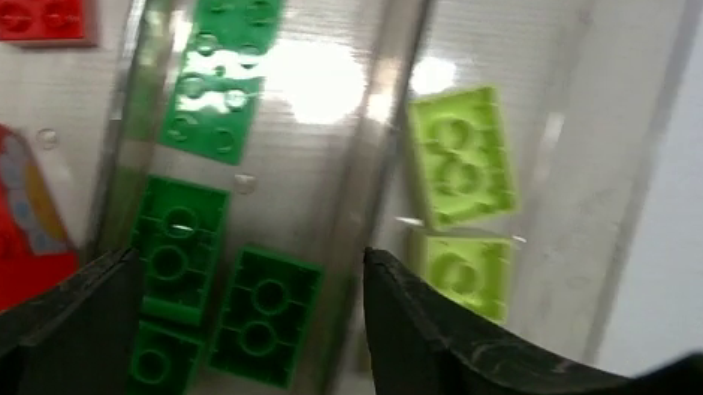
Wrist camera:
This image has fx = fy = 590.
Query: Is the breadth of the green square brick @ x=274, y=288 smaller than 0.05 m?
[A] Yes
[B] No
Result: A
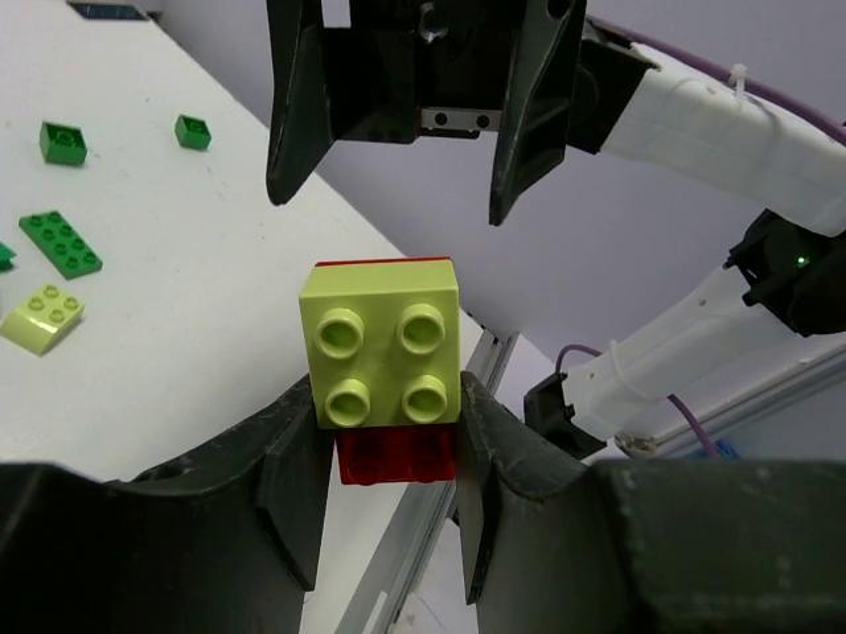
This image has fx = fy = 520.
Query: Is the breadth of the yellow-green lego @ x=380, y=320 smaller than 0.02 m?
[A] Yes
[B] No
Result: B
